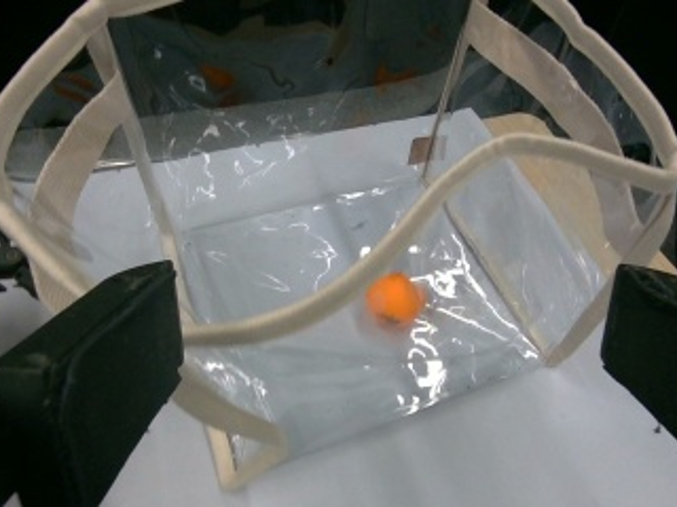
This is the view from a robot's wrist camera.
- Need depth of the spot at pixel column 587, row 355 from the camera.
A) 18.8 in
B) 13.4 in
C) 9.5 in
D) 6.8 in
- B
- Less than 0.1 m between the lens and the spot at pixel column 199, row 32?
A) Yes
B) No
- B
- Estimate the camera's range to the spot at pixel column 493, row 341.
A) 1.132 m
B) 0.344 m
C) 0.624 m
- B
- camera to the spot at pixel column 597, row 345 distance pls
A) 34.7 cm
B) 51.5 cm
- A
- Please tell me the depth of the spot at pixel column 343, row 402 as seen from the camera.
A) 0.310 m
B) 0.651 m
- A
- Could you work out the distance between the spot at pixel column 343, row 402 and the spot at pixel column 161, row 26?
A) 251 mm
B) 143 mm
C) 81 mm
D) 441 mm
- A
